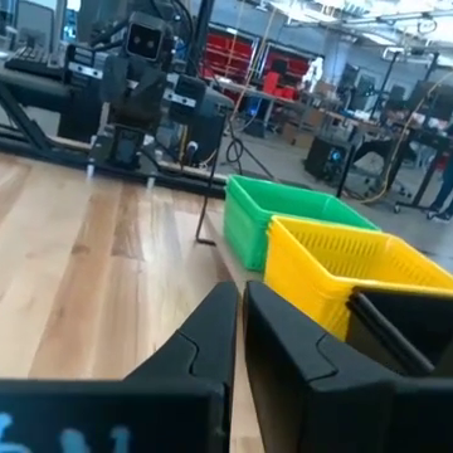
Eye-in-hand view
- Which direction, left or right, aligns the end effector with the green basket at (244, 208)?
- right
- Q: lateral offset of the yellow basket at (335, 249) from the end effector's fingertips. Use mm. Roughly is fine.
- 131 millimeters right
- If we only count the gripper's forward direction, how far is the yellow basket at (335, 249) from the fingertips in mm? Roughly is fine.
- 308 millimeters
